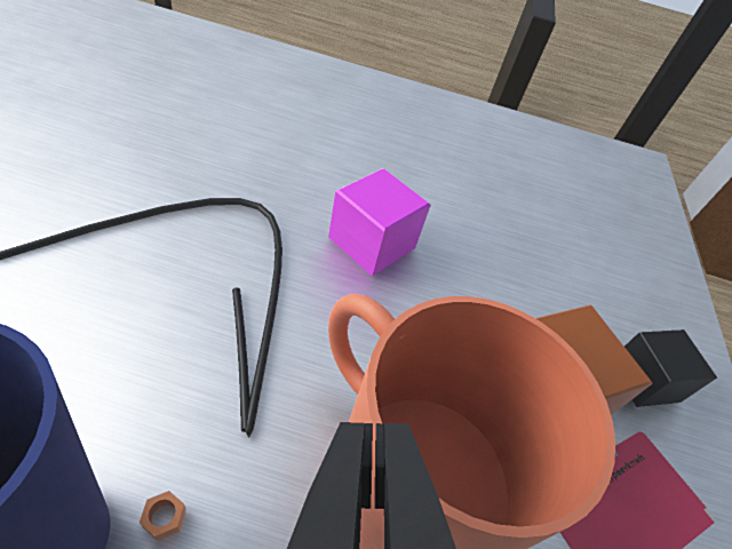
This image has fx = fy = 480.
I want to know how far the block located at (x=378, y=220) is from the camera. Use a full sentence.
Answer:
The depth of the block located at (x=378, y=220) is 299 mm.
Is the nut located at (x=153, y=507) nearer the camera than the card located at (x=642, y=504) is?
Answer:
yes
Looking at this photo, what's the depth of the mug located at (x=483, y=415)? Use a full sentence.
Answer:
Seen from the camera, the mug located at (x=483, y=415) lies at a depth of 255 mm.
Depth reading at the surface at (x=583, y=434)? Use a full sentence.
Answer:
The camera is separated from the surface at (x=583, y=434) by 187 mm.
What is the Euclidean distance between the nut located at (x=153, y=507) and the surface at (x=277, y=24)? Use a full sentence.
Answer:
The straight-line distance between the nut located at (x=153, y=507) and the surface at (x=277, y=24) is 2652 mm.
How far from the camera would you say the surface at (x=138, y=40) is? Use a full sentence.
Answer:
The distance between the lens and the surface at (x=138, y=40) is 477 mm.
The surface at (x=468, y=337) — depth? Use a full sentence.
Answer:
The surface at (x=468, y=337) sits 221 mm from the camera.
